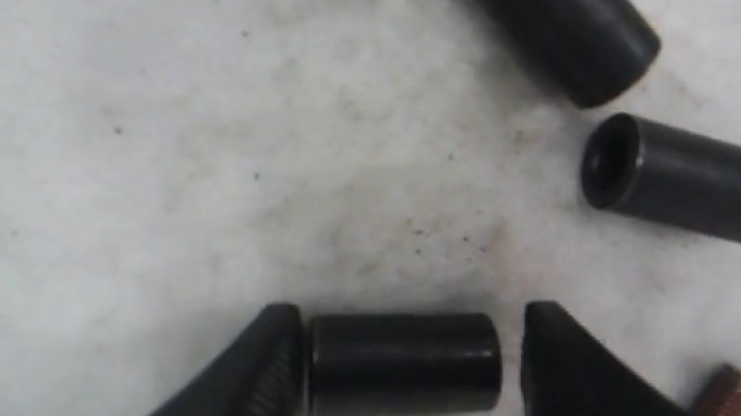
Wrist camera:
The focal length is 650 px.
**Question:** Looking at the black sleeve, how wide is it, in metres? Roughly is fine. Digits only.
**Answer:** 0.02

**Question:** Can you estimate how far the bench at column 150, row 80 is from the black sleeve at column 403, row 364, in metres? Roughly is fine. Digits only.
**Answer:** 0.06

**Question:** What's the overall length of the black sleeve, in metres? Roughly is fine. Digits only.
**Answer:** 0.04

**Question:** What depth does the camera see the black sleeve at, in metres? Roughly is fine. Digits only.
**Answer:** 0.12

